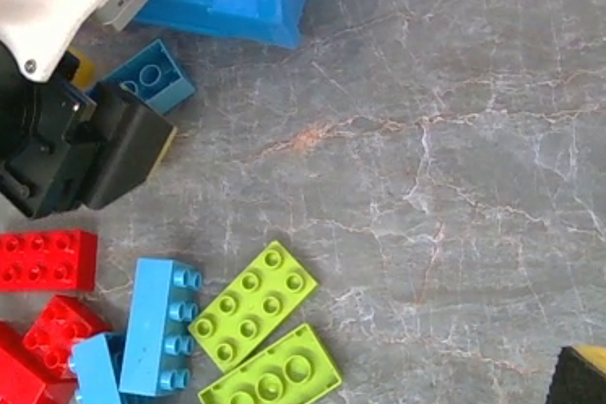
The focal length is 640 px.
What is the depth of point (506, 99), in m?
0.32
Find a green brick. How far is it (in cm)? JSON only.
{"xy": [293, 373], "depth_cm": 30.1}
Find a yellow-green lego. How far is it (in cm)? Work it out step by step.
Position in the image: (272, 287)
Edge pixels: (207, 351), (297, 262)
Size in pixels = √((297 − 207)² + (351 − 262)²) = 127 px
True size ≈ 6.3 cm
Depth = focal length × true size ÷ size in pixels = 640 × 6.3 ÷ 127 = 31.7 cm
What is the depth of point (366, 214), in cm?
32.3
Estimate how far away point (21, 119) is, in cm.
26.9
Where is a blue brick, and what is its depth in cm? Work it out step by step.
Position in the image: (160, 344)
Edge pixels: (152, 397), (171, 262)
Size in pixels = √((171 − 152)² + (397 − 262)²) = 136 px
True size ≈ 6.2 cm
Depth = focal length × true size ÷ size in pixels = 640 × 6.2 ÷ 136 = 29.2 cm
